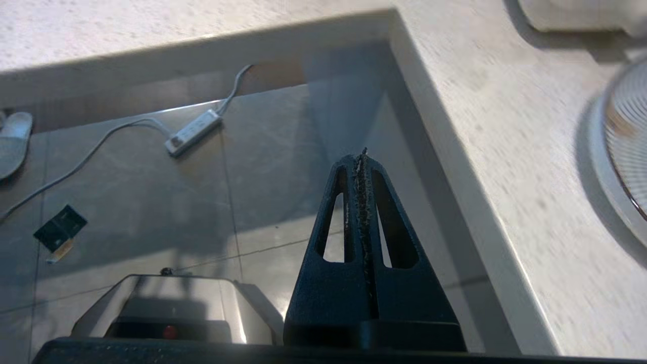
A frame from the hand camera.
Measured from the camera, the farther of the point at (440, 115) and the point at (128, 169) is the point at (128, 169).
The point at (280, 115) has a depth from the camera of 46in.
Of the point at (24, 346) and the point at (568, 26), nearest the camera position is the point at (568, 26).
